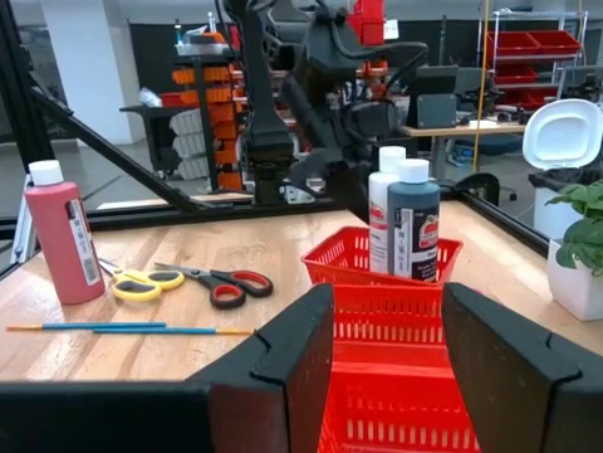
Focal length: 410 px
Input: If the camera photo were rotated 180 degrees, which side of the red paint bottle near (53, 196) would the white bottle near (383, 178) appear on: right or left?
Output: Left
Input: Told to pick the object farther left in the photo, which should the robot choose: the red paint bottle near (53, 196) or the white bottle near (383, 178)?
Output: The red paint bottle
